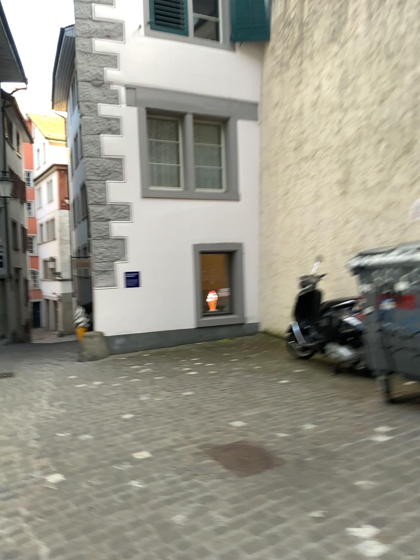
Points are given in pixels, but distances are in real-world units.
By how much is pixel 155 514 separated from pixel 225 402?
6.43 ft

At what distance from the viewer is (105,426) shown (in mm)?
3928

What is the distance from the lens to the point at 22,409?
188 inches

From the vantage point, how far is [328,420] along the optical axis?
11.7ft

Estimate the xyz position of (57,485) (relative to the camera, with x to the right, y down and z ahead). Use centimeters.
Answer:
(-94, 131, 287)

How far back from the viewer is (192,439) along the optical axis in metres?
3.42

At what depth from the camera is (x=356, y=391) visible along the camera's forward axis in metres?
4.26

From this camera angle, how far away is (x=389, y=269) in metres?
3.77

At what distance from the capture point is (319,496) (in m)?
2.42

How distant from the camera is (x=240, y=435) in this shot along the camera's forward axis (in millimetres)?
3428

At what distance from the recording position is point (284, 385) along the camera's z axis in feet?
15.8

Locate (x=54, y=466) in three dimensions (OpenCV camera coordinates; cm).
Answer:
(-106, 132, 318)

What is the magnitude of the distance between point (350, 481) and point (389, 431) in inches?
32.3

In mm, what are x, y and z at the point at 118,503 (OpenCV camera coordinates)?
(-503, 1268, 2566)

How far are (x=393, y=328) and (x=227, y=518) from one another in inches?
80.6
